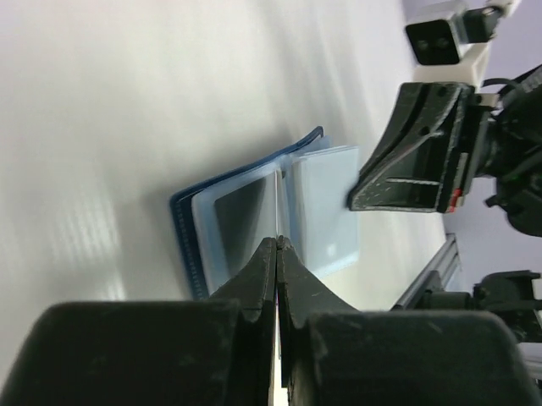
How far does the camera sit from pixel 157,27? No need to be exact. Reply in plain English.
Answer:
The distance between the lens and pixel 157,27 is 20 cm.
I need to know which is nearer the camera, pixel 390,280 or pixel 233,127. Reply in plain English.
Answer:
Of pixel 390,280 and pixel 233,127, the one in front from the camera's view is pixel 233,127.
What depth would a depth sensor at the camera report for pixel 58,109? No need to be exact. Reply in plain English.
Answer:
The camera is separated from pixel 58,109 by 15 cm.
